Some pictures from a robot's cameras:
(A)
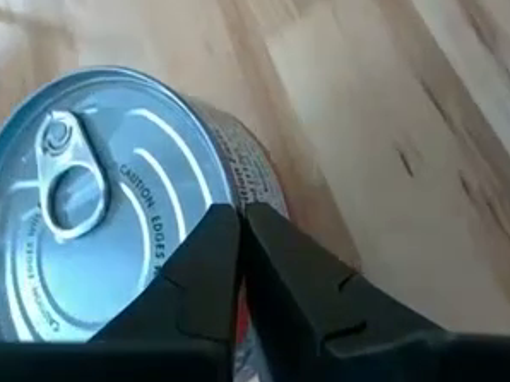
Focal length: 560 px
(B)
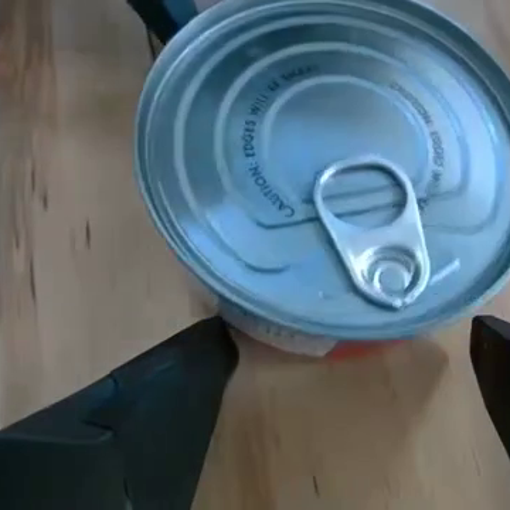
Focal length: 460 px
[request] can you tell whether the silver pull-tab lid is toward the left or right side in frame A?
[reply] left
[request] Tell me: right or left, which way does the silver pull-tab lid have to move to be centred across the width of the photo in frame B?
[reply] left
